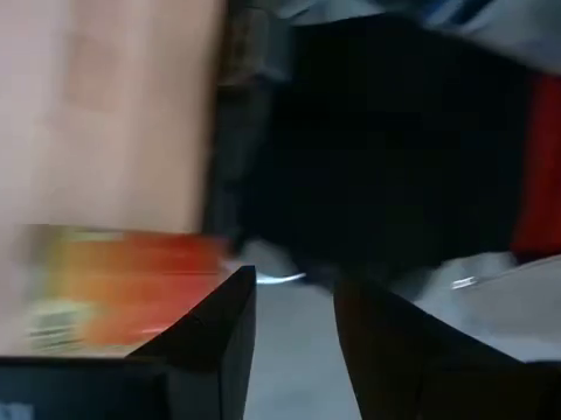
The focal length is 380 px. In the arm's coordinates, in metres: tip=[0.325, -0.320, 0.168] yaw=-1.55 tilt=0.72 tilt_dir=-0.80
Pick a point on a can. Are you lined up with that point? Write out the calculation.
Can: pixel (132, 286)
Spot straight below the gripper: (169, 269)
Gap right in the picture ≈ -0.019 m
Gap up in the picture ≈ -0.008 m
Picture right, in the arm's axes = (cos(yaw), sin(yaw)) = (cos(-1.55), sin(-1.55)) = (0.021, -1.000)
Picture up, in the arm's axes = (-sin(yaw), cos(yaw)) = (1.000, 0.021)
Move = gap right × picture right + gap up × picture up = -0.019 × (0.021, -1.000) + (-0.008) × (1.000, 0.021) = (-0.008, 0.019) m
Target = tip + move = (0.325, -0.320) + (-0.008, 0.019) = (0.317, -0.301) m
Distance to move = √((-0.008)² + 0.019²) = 0.021 m
Lined up (within 0.02 m)? 0.021 ≥ 0.02, so no
